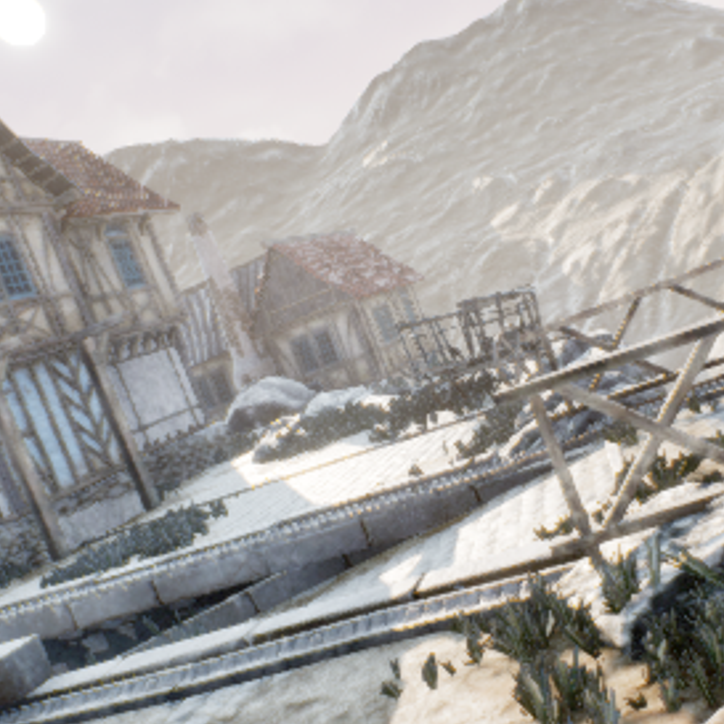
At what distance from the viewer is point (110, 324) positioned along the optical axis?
18063 mm

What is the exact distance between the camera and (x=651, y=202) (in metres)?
66.4

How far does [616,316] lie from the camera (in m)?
53.9

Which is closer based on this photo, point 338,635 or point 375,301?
point 338,635

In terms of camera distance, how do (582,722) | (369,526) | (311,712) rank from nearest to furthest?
(582,722)
(311,712)
(369,526)

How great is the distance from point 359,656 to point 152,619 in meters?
6.57

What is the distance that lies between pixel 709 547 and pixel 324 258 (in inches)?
1117

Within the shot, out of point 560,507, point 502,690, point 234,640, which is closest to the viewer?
point 502,690

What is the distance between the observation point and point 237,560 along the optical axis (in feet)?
34.6

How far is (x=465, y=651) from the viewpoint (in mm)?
4872

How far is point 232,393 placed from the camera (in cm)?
3355

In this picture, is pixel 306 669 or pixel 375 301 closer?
pixel 306 669

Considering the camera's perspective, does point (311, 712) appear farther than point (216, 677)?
No

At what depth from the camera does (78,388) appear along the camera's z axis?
731 inches

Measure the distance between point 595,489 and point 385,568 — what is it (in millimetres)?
2698

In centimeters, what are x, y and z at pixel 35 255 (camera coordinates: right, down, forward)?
(-685, -224, 1853)

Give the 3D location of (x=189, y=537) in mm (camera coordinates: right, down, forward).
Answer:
(-2457, 2539, 12486)

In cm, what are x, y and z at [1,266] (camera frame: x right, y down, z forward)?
(-723, -192, 1771)

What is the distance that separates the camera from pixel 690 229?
5728 cm

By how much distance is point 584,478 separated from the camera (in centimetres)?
780

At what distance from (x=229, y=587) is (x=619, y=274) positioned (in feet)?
169

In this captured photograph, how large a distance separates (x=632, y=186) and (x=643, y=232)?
11563 mm

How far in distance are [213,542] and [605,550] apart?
23.1ft
